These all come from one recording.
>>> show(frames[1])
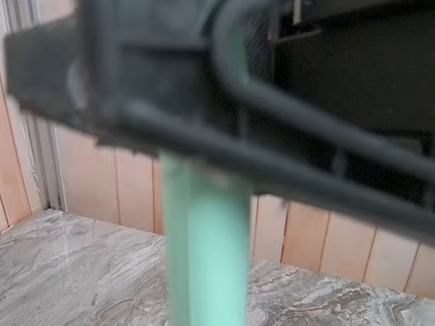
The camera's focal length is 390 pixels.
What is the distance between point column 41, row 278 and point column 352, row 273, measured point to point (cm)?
About 47.2 cm
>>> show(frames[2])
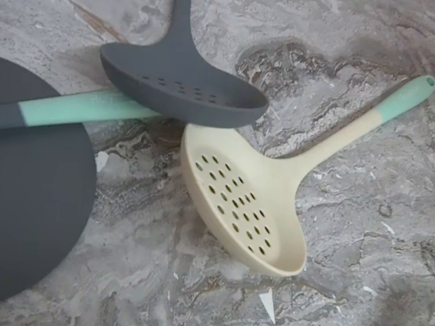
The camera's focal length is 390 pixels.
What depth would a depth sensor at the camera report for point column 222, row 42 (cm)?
About 31.5 cm
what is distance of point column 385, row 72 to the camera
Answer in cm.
About 37.9 cm
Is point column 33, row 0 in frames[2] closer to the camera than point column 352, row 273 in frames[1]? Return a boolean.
True
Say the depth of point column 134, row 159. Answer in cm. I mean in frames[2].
About 24.5 cm
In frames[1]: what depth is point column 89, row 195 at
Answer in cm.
About 72.5 cm
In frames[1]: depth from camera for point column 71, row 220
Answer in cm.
About 65.9 cm
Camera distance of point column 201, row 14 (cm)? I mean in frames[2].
About 32.0 cm
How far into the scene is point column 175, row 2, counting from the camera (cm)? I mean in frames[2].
About 30.4 cm
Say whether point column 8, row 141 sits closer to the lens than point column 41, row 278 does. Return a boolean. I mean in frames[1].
False
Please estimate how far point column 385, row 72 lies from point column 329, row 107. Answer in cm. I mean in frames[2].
About 8.9 cm
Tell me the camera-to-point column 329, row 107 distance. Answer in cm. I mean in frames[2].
About 33.0 cm
